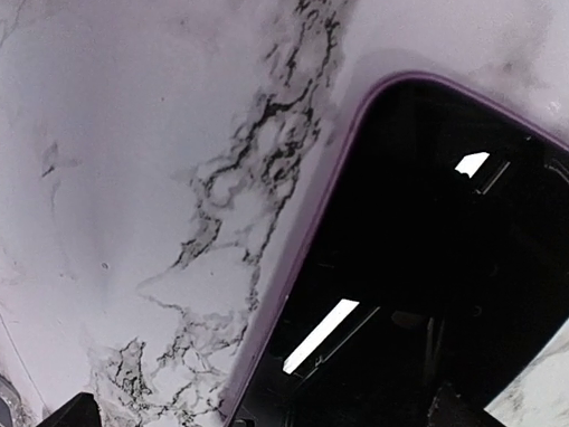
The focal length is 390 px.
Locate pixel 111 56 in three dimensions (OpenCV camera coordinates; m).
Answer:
(-0.042, -0.039, 0.082)

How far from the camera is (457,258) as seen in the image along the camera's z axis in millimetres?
78

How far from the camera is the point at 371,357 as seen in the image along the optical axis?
9.3 cm

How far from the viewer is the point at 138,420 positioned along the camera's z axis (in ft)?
0.493

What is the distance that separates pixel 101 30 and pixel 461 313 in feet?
0.360

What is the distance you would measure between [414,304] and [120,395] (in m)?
0.131

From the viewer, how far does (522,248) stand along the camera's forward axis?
2.89 inches

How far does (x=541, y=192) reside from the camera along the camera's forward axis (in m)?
0.068

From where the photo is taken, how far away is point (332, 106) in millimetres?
78

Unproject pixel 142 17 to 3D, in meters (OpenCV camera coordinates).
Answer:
(-0.032, -0.045, 0.076)

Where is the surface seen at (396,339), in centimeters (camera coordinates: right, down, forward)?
(2.8, 3.1, 8.9)

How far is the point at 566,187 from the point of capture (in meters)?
0.066

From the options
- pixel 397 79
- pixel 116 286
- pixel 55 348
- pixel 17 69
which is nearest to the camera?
pixel 397 79

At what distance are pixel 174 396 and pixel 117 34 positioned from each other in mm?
126

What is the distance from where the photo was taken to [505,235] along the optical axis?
0.240ft

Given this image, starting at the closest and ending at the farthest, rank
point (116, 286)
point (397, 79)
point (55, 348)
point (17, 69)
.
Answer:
point (397, 79) < point (17, 69) < point (116, 286) < point (55, 348)

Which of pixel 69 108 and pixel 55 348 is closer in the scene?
pixel 69 108

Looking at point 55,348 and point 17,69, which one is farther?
point 55,348

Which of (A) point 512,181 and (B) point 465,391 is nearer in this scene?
(A) point 512,181

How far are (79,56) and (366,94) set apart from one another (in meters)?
0.071

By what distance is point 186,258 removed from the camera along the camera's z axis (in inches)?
4.03

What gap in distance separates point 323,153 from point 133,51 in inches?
1.98

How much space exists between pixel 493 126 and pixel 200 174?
0.215ft
